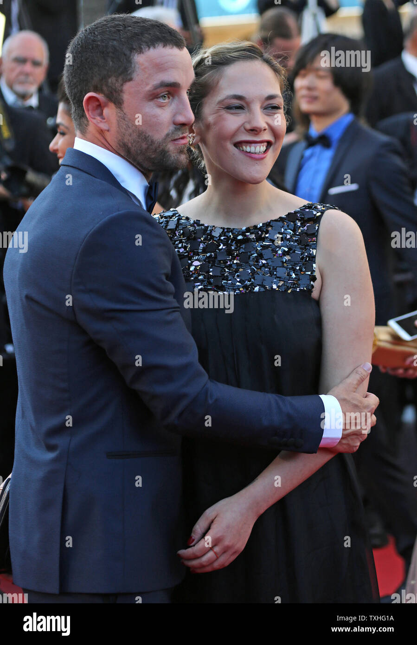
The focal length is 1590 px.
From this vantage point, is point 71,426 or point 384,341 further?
point 384,341

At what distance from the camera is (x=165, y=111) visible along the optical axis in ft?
11.4

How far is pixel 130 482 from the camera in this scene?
3.34m

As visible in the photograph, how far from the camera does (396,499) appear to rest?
296 inches

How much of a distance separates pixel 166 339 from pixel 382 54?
31.1ft

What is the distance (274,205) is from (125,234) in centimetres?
104

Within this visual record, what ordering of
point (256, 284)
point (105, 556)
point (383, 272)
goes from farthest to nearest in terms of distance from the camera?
point (383, 272) → point (256, 284) → point (105, 556)

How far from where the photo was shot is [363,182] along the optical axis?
737 centimetres

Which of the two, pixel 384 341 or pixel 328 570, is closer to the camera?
pixel 328 570

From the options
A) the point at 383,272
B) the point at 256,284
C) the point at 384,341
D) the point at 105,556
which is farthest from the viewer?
the point at 383,272

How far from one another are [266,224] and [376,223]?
3.36 meters

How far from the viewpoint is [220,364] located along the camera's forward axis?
13.1 feet

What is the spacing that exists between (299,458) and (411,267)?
3.71 metres

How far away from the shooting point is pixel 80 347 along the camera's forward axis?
329cm

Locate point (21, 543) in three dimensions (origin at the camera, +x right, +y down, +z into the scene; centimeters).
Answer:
(-41, 48, 347)

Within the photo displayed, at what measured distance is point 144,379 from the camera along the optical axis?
3.24 metres

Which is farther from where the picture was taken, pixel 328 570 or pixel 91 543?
pixel 328 570

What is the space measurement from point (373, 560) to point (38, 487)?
122cm

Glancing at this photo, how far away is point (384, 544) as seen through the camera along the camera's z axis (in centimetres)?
796

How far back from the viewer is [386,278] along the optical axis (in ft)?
24.1

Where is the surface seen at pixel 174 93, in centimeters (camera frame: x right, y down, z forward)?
(-8, -51, 352)

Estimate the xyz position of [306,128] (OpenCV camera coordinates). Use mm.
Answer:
(540, -1071, 8742)

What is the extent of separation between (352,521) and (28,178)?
369 centimetres
